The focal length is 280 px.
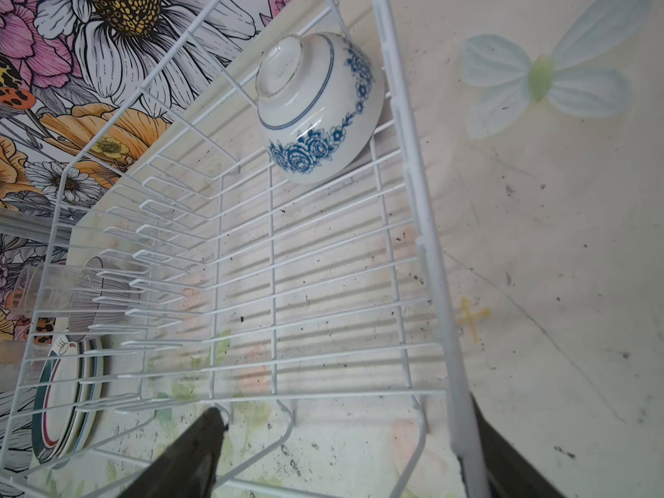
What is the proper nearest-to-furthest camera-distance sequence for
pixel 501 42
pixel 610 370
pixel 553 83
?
1. pixel 610 370
2. pixel 553 83
3. pixel 501 42

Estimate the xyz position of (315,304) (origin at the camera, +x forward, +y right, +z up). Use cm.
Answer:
(24.4, -1.4, -4.7)

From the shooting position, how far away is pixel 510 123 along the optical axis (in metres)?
0.189

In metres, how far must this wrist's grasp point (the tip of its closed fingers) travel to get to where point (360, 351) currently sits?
0.120

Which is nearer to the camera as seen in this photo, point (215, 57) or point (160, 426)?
point (160, 426)

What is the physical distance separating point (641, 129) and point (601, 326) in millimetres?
102

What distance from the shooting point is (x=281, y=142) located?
0.221 meters

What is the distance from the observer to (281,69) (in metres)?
0.210

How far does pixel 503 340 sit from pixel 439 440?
0.229ft

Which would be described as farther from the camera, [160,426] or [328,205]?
[160,426]

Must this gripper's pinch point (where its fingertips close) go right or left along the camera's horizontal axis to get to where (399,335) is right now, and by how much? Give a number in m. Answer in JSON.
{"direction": "right", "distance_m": 0.047}

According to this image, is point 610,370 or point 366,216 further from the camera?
point 366,216

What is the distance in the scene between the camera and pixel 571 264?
5.99 inches

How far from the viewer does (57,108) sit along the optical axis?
0.488 metres

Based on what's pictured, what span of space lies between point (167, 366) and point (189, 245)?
0.148m

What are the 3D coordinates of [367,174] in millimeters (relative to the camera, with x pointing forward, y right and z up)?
(246, 31, 60)

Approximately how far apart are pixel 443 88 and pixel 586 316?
178mm

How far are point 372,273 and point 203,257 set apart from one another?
0.240m

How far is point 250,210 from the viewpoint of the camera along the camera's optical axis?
0.328 meters

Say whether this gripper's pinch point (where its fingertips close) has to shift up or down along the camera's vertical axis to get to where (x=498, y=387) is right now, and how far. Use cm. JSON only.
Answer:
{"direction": "down", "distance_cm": 2.0}

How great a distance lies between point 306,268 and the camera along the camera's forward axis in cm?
25.9

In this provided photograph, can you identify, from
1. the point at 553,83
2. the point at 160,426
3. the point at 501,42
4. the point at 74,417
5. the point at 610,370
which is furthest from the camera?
the point at 74,417

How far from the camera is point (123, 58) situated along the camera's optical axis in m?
0.436

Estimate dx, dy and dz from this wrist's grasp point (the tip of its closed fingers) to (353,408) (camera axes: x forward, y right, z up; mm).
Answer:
(110, 15, -56)

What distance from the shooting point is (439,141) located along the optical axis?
0.216m

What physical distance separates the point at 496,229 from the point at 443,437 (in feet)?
0.416

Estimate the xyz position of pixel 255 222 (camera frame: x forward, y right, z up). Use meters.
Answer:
(0.318, -0.086, 0.026)
